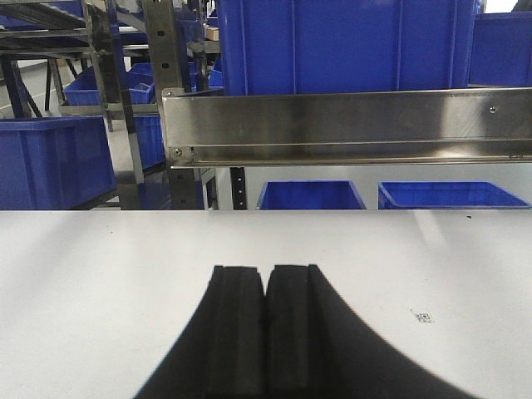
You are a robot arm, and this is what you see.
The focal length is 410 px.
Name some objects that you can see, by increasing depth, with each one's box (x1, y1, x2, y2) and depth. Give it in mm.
1. blue plastic bin: [217, 0, 477, 95], 542 mm
2. metal shelving rack: [0, 0, 532, 209], 576 mm
3. blue plastic bin: [0, 117, 116, 209], 756 mm
4. blue plastic bin: [470, 12, 532, 86], 1033 mm
5. blue plastic bin: [378, 181, 530, 209], 1560 mm

